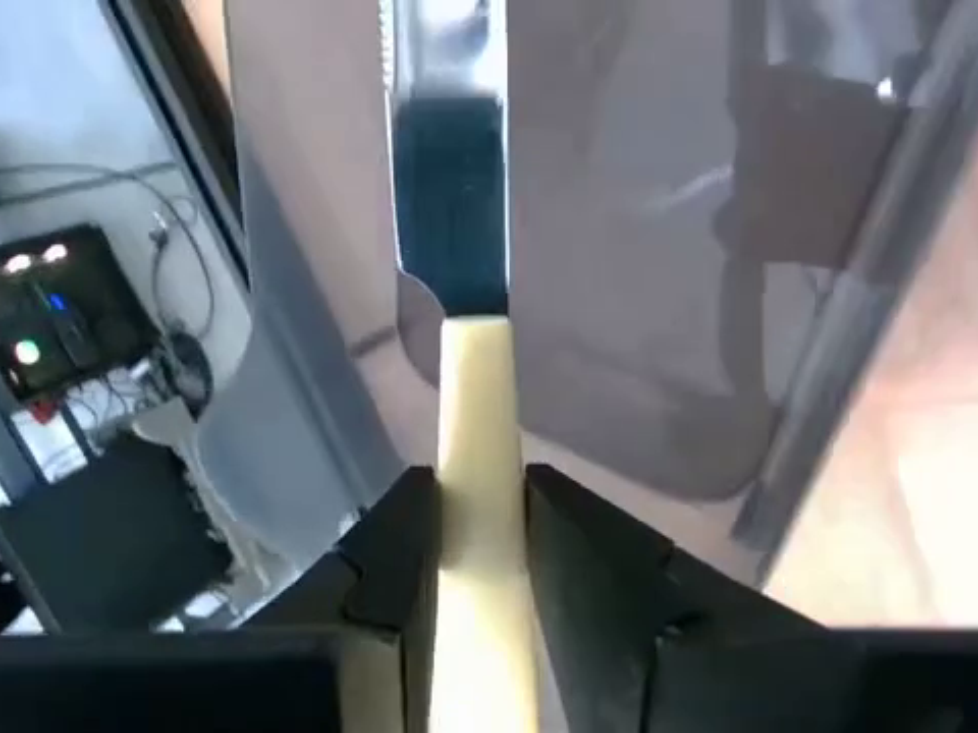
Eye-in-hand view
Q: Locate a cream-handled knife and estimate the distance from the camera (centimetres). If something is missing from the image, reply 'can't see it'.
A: [461, 245], 9.7 cm
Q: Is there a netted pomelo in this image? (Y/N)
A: N
